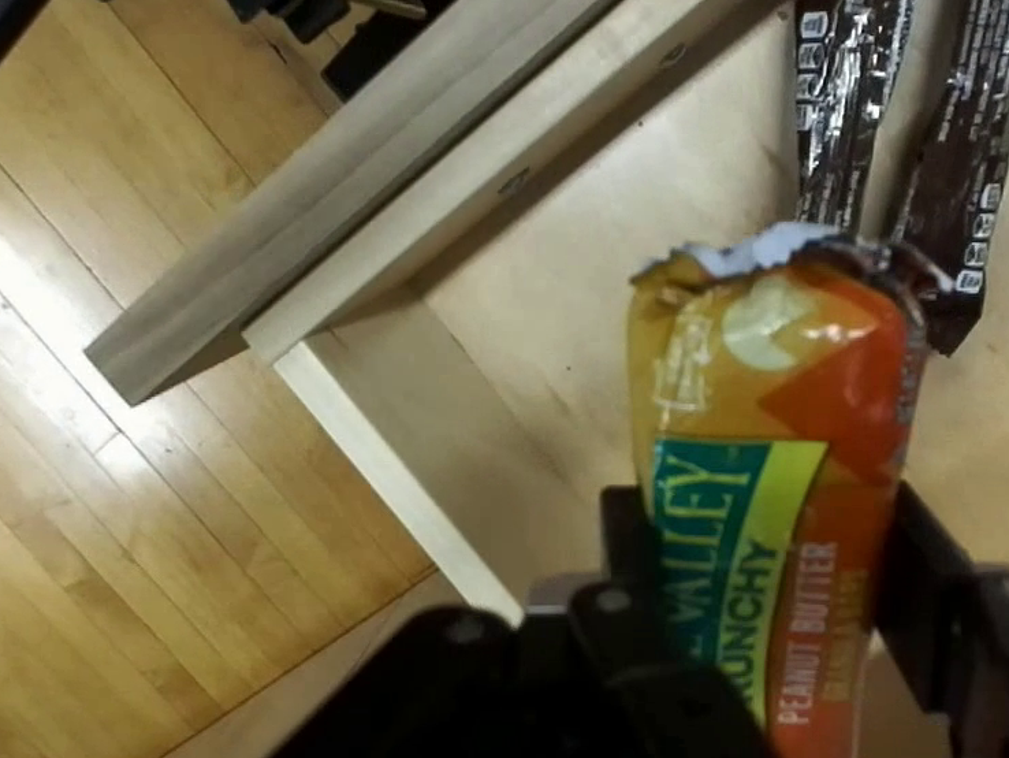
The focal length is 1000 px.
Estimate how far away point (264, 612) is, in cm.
128.5
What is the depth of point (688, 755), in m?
0.088
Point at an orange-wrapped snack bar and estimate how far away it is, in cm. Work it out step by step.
Pixel: (777, 330)
Edge pixels: (637, 464), (892, 511)
Size in the image = √((892 - 637)² + (511 - 464)²) = 259 px
Actual size ≈ 3.8 cm
Depth = focal length · actual size / size in the image = 1000 · 3.8 / 259 = 14.7 cm
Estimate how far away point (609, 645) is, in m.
0.114
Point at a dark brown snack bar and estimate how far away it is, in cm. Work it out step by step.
Pixel: (946, 216)
Edge pixels: (923, 137), (1008, 157)
Size in the image = √((1008 - 923)² + (157 - 137)²) = 87 px
Actual size ≈ 2.4 cm
Depth = focal length · actual size / size in the image = 1000 · 2.4 / 87 = 27.6 cm
